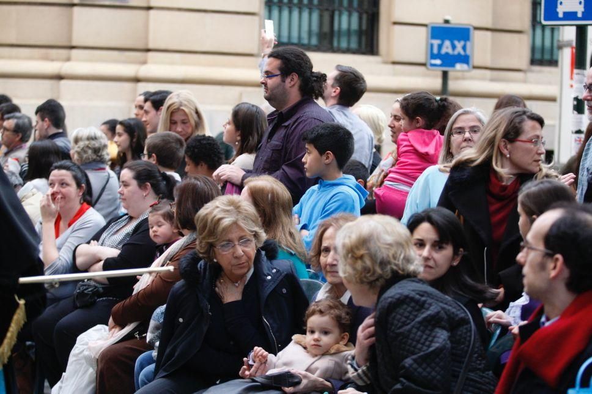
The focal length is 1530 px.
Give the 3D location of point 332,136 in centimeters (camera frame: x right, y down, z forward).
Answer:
(25, -41, 1035)

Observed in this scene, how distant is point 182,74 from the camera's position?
2154cm

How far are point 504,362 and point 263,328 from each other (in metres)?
2.08

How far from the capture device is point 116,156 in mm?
17029

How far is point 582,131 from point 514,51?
10719mm

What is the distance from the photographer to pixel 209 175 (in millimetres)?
12762

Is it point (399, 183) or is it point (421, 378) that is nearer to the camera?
point (421, 378)

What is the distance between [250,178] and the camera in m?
10.5

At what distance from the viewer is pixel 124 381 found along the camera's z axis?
10420 millimetres

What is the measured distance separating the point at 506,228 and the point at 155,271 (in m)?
1.98

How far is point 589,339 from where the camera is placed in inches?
229

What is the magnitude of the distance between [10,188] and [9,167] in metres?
9.90

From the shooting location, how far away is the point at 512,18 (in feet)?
79.8

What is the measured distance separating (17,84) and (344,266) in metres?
15.3

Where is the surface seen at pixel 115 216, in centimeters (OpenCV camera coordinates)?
(-166, 18, 1409)

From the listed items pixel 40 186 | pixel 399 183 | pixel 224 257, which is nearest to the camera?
pixel 224 257

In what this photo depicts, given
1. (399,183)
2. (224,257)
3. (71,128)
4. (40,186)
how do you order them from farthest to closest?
(71,128) > (40,186) > (399,183) > (224,257)

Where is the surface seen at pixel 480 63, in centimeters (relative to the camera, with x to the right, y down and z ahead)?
(287, -208, 2382)

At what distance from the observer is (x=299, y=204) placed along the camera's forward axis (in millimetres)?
10900

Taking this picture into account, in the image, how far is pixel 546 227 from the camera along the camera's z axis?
19.9 feet

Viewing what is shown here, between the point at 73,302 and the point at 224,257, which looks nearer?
the point at 224,257

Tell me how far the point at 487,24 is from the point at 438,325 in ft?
58.4

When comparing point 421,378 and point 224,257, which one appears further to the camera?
point 224,257
